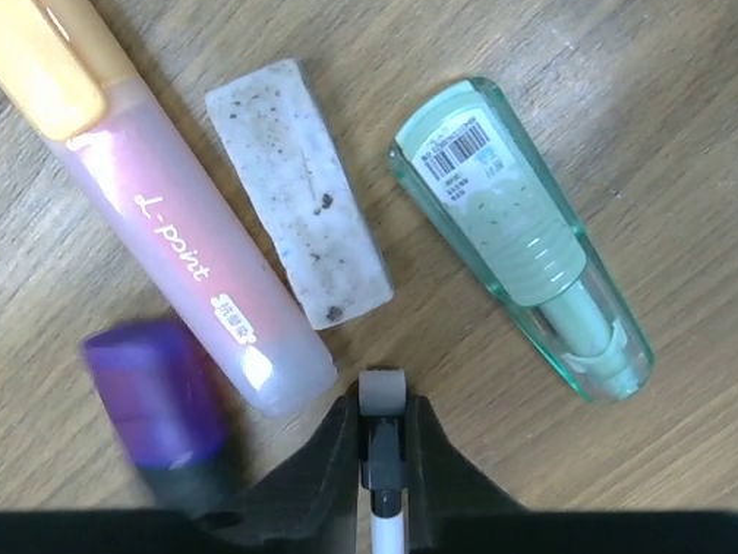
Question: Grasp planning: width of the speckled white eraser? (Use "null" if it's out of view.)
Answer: 0.8 inches

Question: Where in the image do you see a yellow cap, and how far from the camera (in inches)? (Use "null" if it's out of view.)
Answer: 46,49, 4.0 inches

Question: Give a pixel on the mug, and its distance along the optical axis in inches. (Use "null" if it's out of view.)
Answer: null

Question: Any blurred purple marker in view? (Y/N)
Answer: Y

